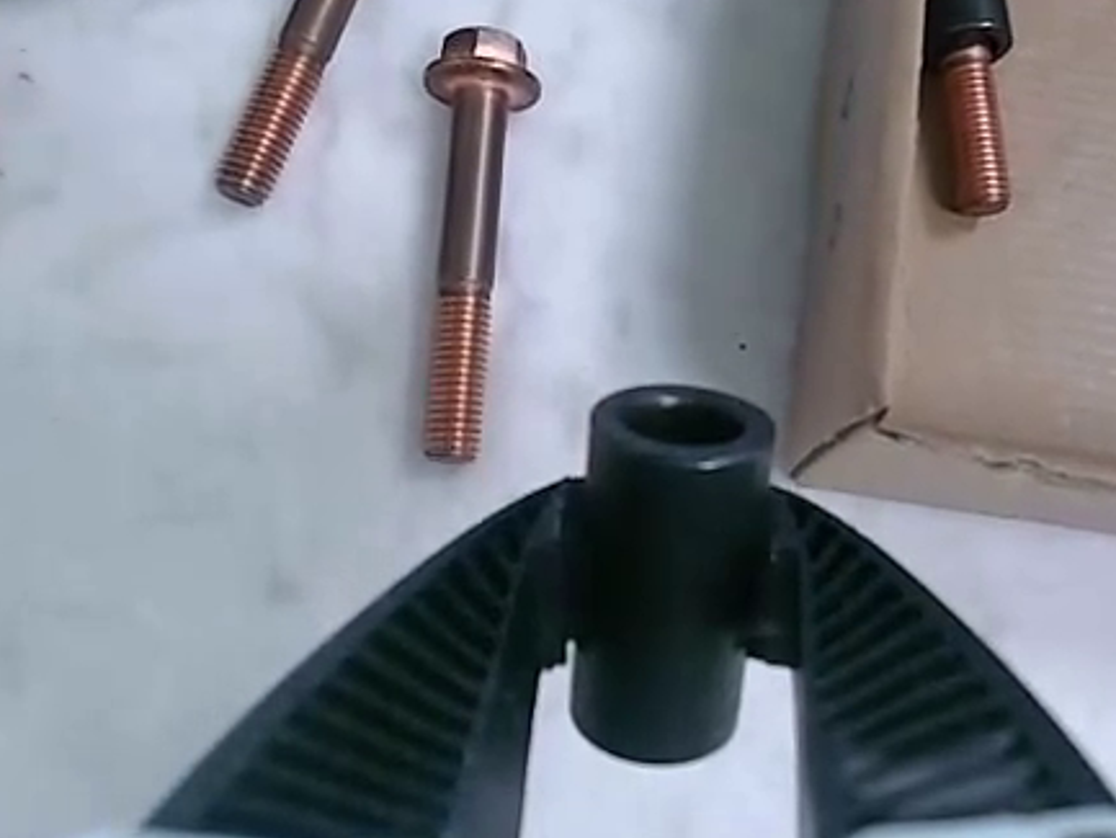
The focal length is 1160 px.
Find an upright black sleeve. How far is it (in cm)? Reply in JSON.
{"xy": [671, 599], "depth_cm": 11.7}
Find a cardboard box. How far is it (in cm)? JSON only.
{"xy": [856, 109], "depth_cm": 19.0}
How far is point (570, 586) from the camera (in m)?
0.122
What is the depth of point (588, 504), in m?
0.121
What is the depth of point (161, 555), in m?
0.184
